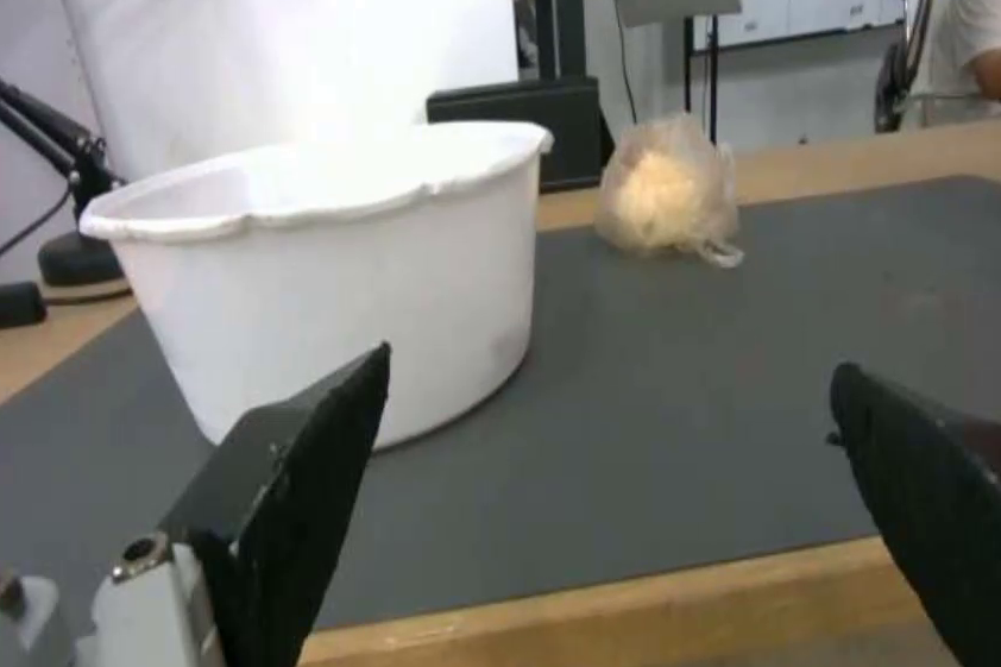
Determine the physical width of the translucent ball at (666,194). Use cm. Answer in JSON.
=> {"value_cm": 10.8}
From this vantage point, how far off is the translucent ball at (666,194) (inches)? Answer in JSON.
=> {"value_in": 17.7}
